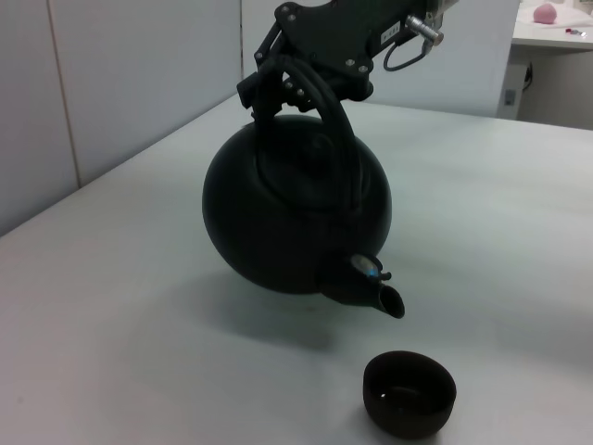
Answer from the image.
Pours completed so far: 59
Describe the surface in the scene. It is a smooth, plain white tabletop.
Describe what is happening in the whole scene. A black robot arm or gripper holds a round black kettle by its handle, tilted with the spout pointing down. A small black cup sits near the spout on a white surface. Pale panels stand behind, and a pink object rests on another surface in the far corner.
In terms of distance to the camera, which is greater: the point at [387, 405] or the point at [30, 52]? point at [30, 52]
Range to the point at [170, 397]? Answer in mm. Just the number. 346
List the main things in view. black kettle, small black cup, black robot arm or gripper, white table
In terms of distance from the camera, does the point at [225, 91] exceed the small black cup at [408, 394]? Yes
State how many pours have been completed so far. So far, 59 pours have been completed.
